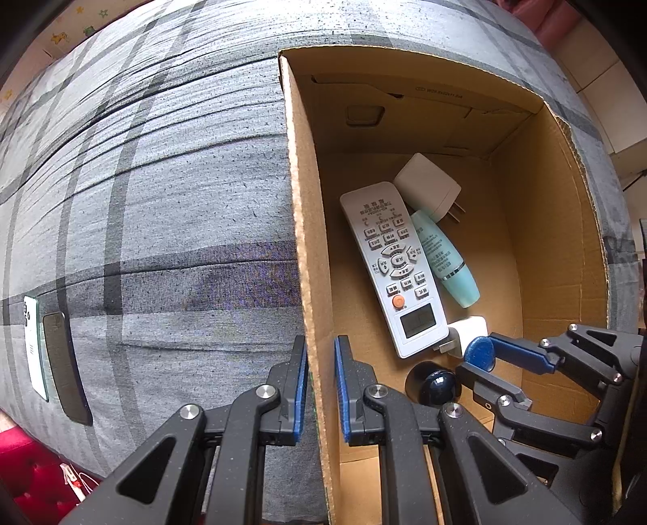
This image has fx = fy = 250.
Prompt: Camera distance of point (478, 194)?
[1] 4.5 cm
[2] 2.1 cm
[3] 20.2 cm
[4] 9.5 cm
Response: [3]

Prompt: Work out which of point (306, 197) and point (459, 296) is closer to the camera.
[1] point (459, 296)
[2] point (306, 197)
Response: [2]

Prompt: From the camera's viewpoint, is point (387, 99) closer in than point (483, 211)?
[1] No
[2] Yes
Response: [2]

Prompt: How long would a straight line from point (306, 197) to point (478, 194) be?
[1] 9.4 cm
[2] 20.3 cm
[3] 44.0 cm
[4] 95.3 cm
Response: [2]

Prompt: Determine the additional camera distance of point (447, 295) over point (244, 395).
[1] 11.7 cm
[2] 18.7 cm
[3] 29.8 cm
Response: [1]

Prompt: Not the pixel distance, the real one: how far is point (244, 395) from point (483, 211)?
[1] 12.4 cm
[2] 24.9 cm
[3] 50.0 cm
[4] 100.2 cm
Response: [2]

